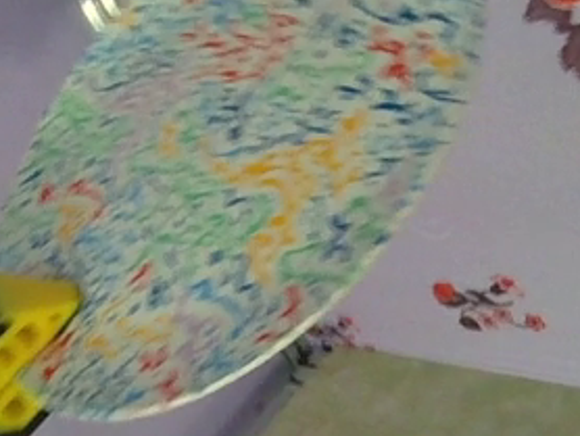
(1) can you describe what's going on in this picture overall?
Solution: a big round-edged plate or similar flat thing with multicolored speckles fills much of the view, with a yellow gripper finger at the lower left. behind it is a pale purple surface with a red and dark floral print, and there's a greenish-beige area at the bottom right.
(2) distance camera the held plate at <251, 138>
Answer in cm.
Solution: 32 cm, roughly.
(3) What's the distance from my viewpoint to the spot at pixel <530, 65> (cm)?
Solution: 61 cm from the camera.
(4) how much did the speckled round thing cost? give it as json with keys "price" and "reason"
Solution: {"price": null, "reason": "can't tell the price from a photo"}
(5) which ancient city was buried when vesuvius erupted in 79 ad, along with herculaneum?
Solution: pompeii
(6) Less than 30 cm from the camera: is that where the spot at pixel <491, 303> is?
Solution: No
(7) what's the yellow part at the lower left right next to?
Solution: the speckled, round-edged object
